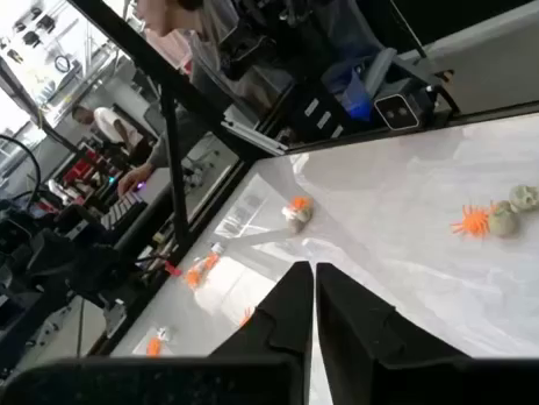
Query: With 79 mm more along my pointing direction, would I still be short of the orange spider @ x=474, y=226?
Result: Yep.
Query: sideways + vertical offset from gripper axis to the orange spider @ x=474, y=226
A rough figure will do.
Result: Right: 131 mm, down: 47 mm.
